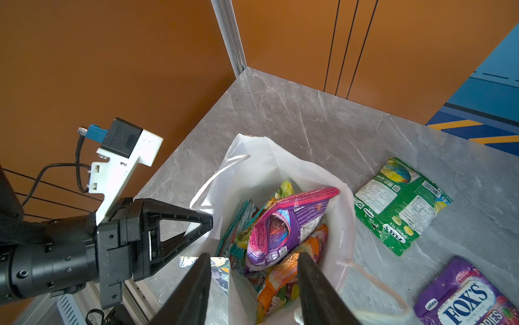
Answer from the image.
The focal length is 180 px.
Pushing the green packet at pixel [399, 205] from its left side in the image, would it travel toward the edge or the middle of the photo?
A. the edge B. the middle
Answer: A
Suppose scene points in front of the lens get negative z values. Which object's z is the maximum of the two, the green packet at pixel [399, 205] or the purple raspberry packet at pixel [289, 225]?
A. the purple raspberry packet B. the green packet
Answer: A
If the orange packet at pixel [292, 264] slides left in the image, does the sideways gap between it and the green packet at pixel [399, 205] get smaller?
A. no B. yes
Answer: A
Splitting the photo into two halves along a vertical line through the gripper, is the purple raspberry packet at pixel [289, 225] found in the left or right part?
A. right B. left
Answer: A
